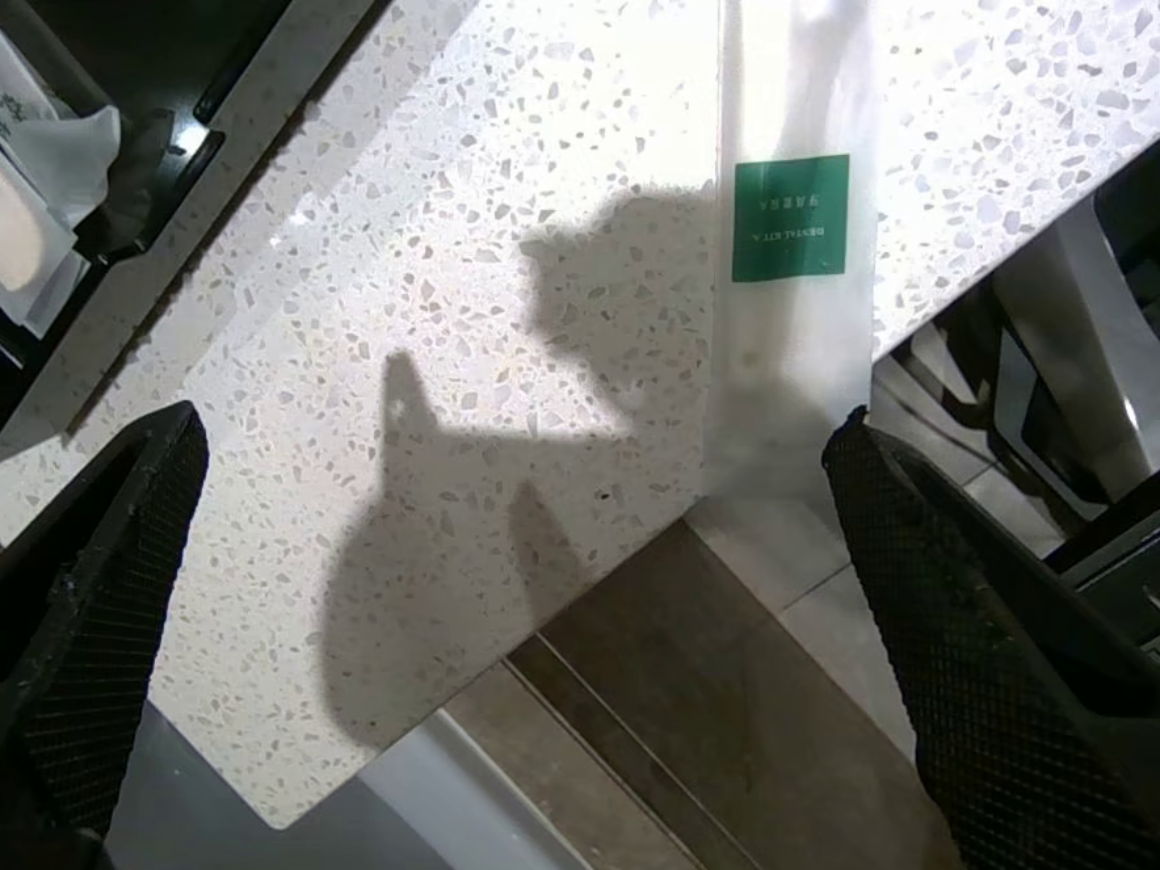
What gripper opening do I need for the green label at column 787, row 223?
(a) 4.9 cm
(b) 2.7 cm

(b)

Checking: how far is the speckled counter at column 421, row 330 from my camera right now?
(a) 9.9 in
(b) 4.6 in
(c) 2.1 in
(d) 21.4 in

(a)

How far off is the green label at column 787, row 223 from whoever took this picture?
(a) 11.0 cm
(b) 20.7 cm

(b)

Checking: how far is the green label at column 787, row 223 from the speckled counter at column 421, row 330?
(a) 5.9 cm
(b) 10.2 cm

(b)

